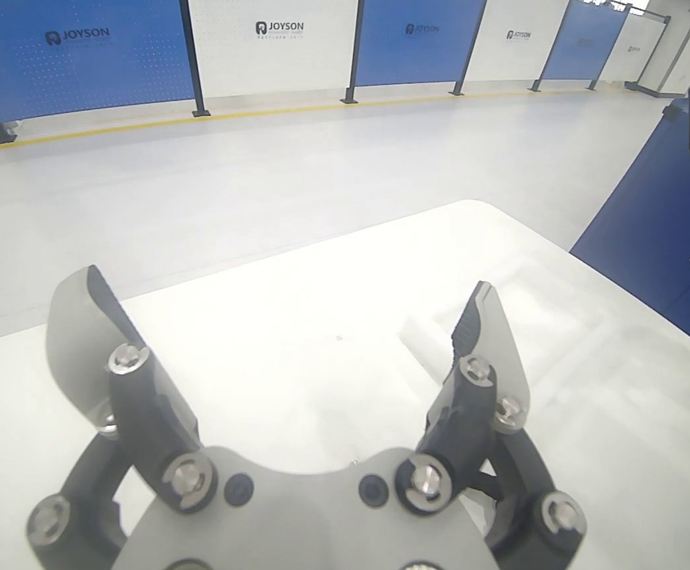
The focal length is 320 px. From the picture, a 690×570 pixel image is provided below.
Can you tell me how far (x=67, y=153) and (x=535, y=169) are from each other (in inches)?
138.10

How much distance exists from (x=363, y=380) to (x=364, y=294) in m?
0.137

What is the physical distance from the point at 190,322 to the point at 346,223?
1.423 meters

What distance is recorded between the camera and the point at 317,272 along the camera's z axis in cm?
49.2

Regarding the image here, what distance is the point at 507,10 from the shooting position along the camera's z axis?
3364mm

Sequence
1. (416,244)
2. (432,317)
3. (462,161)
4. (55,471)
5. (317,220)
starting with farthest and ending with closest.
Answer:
(462,161), (317,220), (416,244), (432,317), (55,471)

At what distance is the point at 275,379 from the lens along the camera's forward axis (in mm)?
359

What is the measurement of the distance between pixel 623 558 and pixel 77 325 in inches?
17.31

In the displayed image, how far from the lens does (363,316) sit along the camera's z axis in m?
0.442

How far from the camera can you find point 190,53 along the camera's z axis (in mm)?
2298

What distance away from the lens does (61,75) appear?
1.964 m

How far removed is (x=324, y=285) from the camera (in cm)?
47.3

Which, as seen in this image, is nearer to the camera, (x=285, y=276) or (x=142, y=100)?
(x=285, y=276)

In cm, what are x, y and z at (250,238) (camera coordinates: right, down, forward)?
(-47.5, -23.2, 155.4)

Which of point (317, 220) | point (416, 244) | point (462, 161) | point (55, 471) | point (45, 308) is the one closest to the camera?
point (55, 471)

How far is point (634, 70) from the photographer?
4835 mm

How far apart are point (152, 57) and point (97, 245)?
1825 mm

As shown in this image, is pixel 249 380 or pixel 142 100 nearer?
pixel 249 380

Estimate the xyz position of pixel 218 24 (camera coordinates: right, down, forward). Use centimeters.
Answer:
(-99.7, -207.7, 227.2)

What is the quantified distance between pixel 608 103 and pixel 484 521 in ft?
20.836

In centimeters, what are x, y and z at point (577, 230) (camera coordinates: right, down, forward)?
(139.5, -32.8, 198.3)

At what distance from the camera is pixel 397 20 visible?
9.414ft

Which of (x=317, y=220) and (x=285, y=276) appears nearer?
(x=285, y=276)
